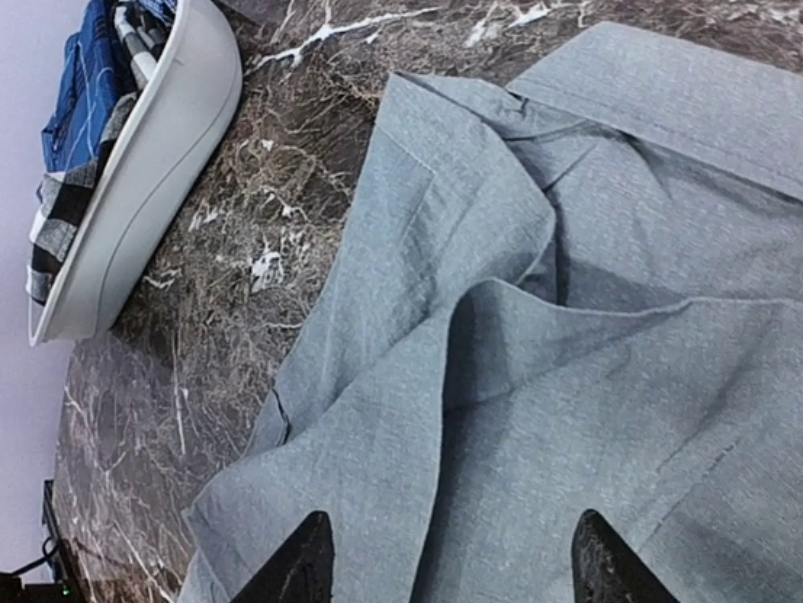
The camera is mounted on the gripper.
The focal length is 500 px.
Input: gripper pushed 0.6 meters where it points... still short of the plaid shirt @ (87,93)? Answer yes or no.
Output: No
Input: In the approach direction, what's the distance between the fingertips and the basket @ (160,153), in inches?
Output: About 10 inches along the axis.
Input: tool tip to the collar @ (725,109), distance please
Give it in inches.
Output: The fingertips are 6 inches from the collar @ (725,109).
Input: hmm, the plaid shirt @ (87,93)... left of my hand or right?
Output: Left, as far as I can tell.
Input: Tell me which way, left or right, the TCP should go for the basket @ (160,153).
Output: Left, that's it.
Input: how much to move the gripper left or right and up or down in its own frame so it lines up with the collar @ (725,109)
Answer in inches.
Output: Aligning the claw with the collar @ (725,109) in the gripper's own frame takes 3 inches to the right and 3 inches up.
